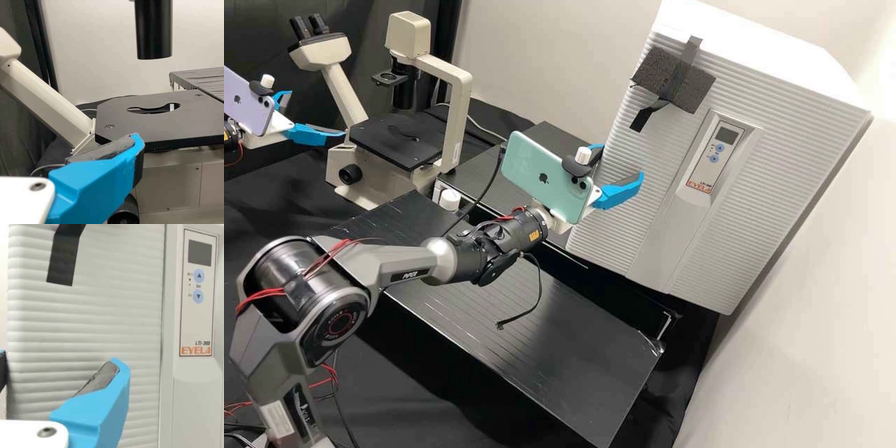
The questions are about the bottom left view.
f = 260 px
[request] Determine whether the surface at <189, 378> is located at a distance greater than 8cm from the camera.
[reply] Yes.
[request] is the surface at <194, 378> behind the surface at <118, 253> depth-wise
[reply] Yes.
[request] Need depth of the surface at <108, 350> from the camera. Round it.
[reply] Its depth is about 12cm.
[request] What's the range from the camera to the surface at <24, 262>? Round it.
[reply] About 12cm from the camera.
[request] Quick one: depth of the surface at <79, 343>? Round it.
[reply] Depth: 12cm.
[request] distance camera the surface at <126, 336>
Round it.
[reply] 13cm.
